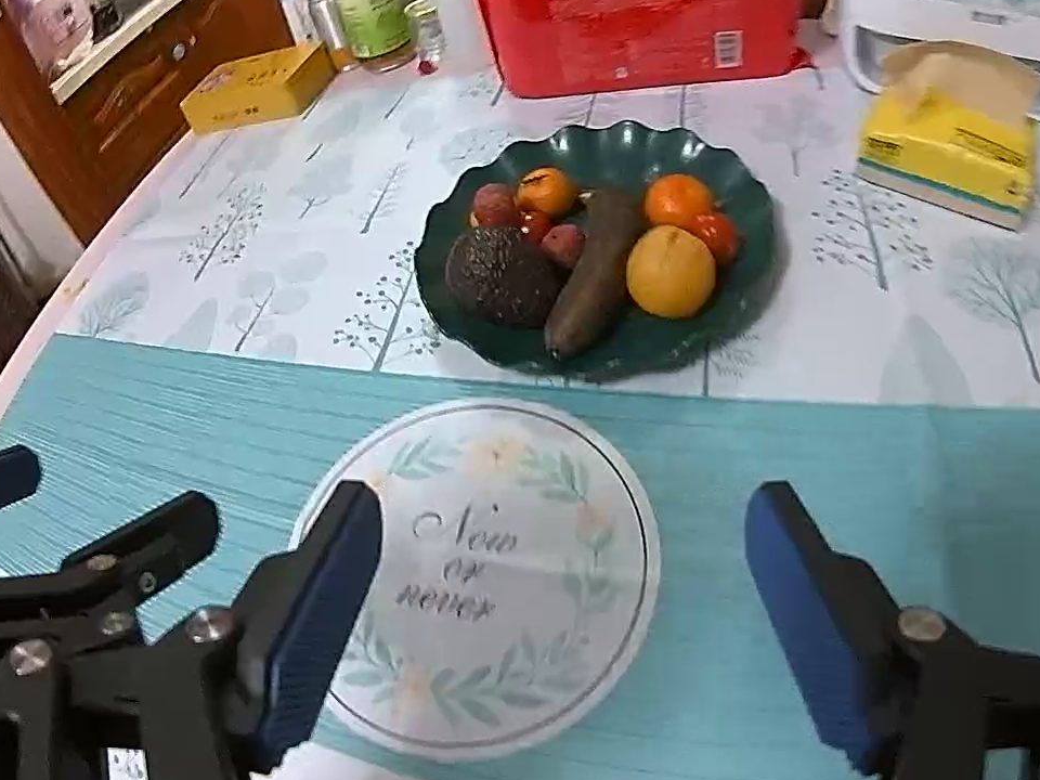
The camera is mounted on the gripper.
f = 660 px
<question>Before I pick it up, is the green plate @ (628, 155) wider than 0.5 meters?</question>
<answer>no</answer>
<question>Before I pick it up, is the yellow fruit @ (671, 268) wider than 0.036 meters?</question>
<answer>yes</answer>
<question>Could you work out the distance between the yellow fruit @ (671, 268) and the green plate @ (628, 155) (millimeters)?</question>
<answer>Around 168 millimeters.</answer>
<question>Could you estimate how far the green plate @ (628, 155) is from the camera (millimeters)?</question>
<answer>Depth: 501 millimeters.</answer>
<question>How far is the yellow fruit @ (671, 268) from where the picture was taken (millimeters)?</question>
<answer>Its depth is about 365 millimeters.</answer>
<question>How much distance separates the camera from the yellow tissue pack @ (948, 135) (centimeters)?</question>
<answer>Estimated at 39.7 centimeters.</answer>
